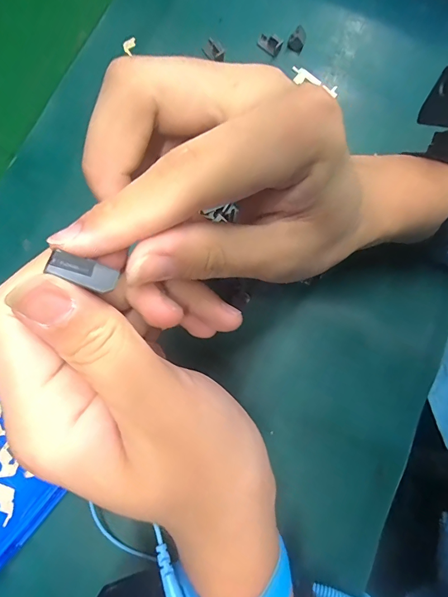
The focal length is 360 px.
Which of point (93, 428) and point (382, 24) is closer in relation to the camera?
point (93, 428)

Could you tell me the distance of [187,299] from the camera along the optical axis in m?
0.16

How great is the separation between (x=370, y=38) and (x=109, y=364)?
357mm

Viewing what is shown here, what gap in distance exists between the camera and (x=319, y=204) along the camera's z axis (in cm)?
14.3

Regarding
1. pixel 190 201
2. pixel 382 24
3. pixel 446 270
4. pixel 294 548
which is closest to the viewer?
pixel 190 201

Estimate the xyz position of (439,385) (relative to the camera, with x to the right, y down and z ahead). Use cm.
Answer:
(24.6, 9.9, 41.4)

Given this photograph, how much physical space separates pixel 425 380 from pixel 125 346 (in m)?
0.24

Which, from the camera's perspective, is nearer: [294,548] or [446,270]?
[294,548]

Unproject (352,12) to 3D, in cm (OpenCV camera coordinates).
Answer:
(11.3, -25.3, 32.1)

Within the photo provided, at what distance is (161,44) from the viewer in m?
0.30

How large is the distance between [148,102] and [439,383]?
1.423 feet

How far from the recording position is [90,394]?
0.12 metres

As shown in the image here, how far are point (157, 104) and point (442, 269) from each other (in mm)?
261

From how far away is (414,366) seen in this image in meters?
0.27

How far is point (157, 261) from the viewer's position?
0.408 ft

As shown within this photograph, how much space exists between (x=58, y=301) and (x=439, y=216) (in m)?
0.20

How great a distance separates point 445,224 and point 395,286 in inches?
2.98

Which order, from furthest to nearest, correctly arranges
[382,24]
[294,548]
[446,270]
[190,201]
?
[382,24] → [446,270] → [294,548] → [190,201]

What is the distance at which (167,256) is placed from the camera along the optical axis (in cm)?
12.6

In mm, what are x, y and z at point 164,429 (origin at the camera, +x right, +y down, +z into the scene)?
(-19, 43, 119)

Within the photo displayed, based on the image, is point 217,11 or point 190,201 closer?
point 190,201

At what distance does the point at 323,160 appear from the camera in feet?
0.42

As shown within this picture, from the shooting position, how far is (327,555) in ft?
0.82
